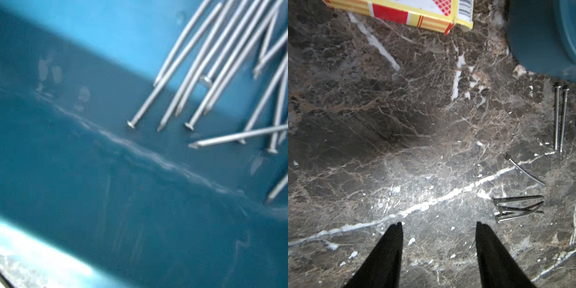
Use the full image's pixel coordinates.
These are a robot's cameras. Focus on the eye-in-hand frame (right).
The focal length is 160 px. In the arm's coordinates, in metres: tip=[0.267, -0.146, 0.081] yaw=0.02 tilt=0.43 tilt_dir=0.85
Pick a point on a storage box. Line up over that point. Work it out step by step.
Storage box: at (538, 37)
Where the gripper would land: (420, 184)
Offset right in the picture ≈ 0.081 m
Offset up in the picture ≈ 0.115 m
Picture right, in the arm's axes = (cos(yaw), sin(yaw)) = (cos(0.02), sin(0.02)) = (1.000, 0.020)
Picture up, in the arm's axes = (-sin(yaw), cos(yaw)) = (-0.020, 1.000)
Move = offset right * picture right + offset up * picture up = 0.081 * (1.000, 0.020) + 0.115 * (-0.020, 1.000) = (0.079, 0.117) m
Target = tip + move = (0.267, -0.146) + (0.079, 0.117) = (0.346, -0.029) m
Distance to move = sqrt(0.079^2 + 0.117^2) = 0.141 m
Already lined up (within 0.02 m)? 0.141 >= 0.02, so no
